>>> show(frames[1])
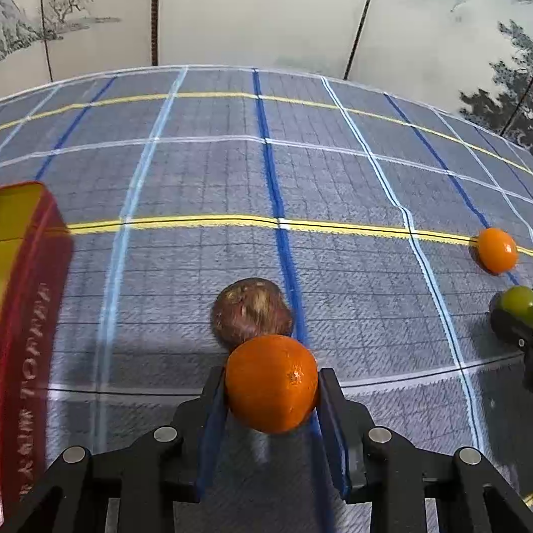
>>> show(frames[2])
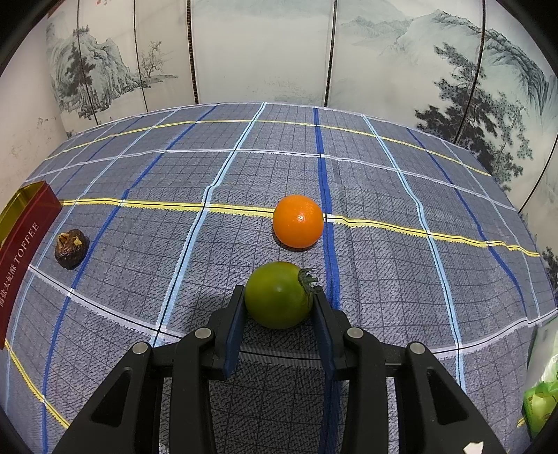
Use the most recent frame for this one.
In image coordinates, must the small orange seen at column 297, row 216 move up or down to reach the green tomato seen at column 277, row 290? down
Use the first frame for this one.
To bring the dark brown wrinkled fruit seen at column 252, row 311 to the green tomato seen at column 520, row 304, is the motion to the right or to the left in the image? right
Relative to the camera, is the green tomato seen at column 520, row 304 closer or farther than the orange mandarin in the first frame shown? farther
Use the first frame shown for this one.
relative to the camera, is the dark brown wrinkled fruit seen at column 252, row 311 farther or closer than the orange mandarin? farther
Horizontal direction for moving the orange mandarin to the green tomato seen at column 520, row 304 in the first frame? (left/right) right
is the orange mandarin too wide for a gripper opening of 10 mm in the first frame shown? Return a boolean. true
